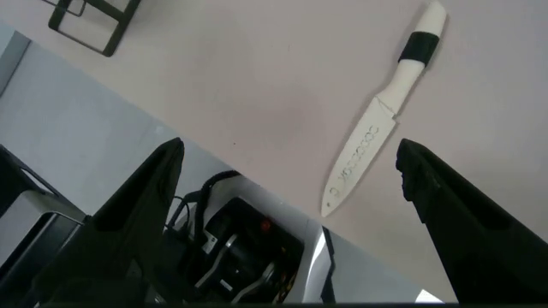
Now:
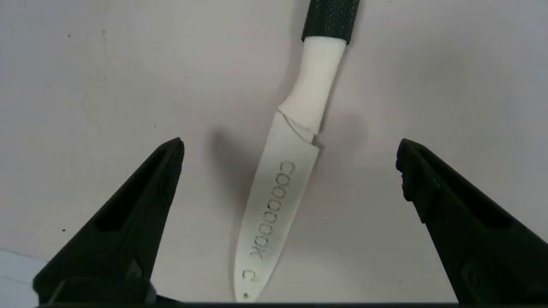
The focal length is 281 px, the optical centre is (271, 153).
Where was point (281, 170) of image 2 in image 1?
[369, 130]
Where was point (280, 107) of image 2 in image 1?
[377, 95]
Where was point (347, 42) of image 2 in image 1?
[425, 66]
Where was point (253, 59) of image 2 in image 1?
[367, 68]
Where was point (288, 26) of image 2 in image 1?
[392, 53]
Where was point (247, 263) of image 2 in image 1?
[334, 183]
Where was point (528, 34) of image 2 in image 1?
out of view
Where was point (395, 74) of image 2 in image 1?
[454, 89]
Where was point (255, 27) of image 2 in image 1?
[373, 52]
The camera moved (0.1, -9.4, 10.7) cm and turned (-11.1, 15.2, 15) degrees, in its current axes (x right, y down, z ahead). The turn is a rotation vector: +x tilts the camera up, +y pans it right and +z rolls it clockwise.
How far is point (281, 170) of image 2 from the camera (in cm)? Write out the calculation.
Same point in image 1: (369, 130)
Lens distortion: small
Corrected for the turn = (369, 130) rotated by (11.1, -15.2, -15) degrees = (278, 61)
Disparity in y = 61 - 170 = -109 px
Pixels from centre = 61 - 153 = -92 px
Depth = (focal length · move down - pixels from centre · move ahead) / disparity = (281 · (-9.4) - (-92) · 10.7) / (-109) = (-2641.4 - (-984.4)) / (-109) = -1657 / (-109) = 15.2 cm
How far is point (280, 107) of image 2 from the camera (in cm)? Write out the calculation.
Same point in image 1: (377, 95)
Lens distortion: small
Corrected for the turn = (377, 95) rotated by (11.1, -15.2, -15) degrees = (277, 24)
Disparity in y = 24 - 107 = -83 px
Pixels from centre = 24 - 153 = -129 px
Depth = (focal length · move down - pixels from centre · move ahead) / disparity = (281 · (-9.4) - (-129) · 10.7) / (-83) = (-2641.4 - (-1380.3)) / (-83) = -1261.1 / (-83) = 15.2 cm
